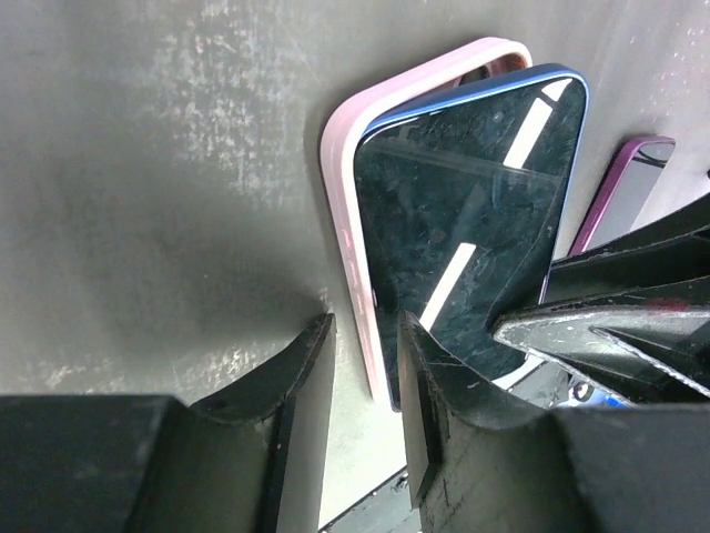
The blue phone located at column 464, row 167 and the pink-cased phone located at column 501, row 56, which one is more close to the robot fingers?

the blue phone

